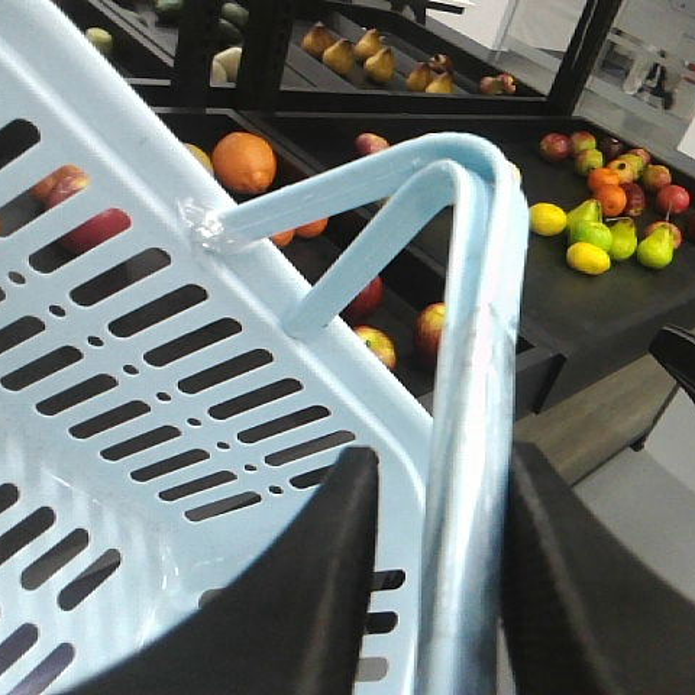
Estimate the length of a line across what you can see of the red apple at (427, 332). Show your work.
True span ≈ 7.5 cm
Endpoints: (421, 363), (433, 304)
Span in the image = √((433 - 421)² + (363 - 304)²) = 60 px
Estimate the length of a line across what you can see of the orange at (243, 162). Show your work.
True span ≈ 9.3 cm
Endpoints: (243, 132), (243, 193)
Span in the image = 193 - 132 = 61 px
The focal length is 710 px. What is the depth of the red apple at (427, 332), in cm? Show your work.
Depth = focal length · true span / span in the image = 710 · 7.5 / 60 = 88.8 cm
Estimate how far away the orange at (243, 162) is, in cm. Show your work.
Depth = focal length · true span / span in the image = 710 · 9.3 / 61 = 108.2 cm
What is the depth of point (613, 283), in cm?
130.3
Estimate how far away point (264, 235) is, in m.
0.223
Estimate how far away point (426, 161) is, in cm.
18.0
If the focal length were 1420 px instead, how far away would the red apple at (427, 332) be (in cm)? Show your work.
Depth = focal length · true span / span in the image = 1420 · 7.5 / 60 = 177.5 cm
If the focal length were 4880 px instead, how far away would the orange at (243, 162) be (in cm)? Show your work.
Depth = focal length · true span / span in the image = 4880 · 9.3 / 61 = 744.0 cm
